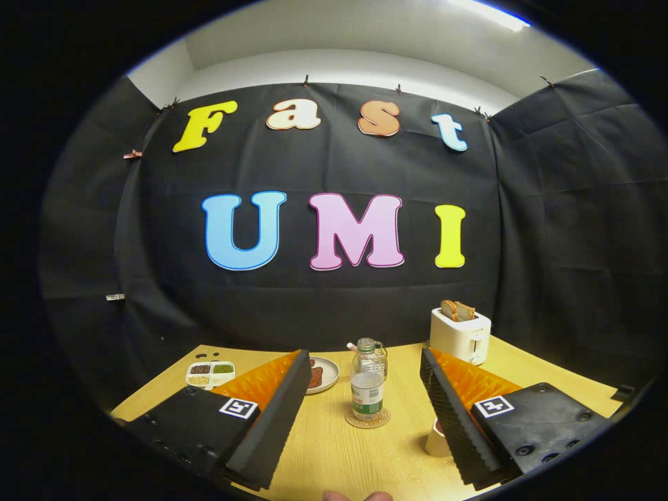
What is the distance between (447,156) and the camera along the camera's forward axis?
893mm

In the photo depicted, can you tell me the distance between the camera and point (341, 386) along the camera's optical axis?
1.583ft

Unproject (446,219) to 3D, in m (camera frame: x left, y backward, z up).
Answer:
(-0.461, -0.857, 0.153)

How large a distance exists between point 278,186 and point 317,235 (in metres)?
0.251

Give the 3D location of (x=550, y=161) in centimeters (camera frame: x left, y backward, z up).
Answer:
(-96.9, -61.0, 50.7)

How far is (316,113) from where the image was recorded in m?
0.835

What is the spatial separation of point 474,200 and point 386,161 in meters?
0.471

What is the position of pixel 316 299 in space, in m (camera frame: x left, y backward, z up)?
(0.061, -0.760, -0.190)

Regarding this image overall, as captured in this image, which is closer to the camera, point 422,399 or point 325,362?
point 422,399

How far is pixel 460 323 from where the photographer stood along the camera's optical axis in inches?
19.60

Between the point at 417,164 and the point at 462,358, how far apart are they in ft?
2.804

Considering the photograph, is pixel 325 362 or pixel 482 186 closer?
pixel 325 362

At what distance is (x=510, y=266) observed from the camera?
2.881 ft

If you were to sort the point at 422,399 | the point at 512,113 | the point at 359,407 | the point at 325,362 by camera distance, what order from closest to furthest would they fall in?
the point at 359,407 < the point at 422,399 < the point at 325,362 < the point at 512,113

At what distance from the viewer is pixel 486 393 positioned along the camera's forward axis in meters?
0.067

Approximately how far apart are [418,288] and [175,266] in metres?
0.949

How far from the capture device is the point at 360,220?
0.802 meters

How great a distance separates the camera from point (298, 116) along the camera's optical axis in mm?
824

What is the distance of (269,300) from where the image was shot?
2.445ft

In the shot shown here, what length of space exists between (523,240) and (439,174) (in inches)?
21.99

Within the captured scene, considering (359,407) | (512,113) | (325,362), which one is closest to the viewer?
(359,407)

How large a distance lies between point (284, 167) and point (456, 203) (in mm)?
729
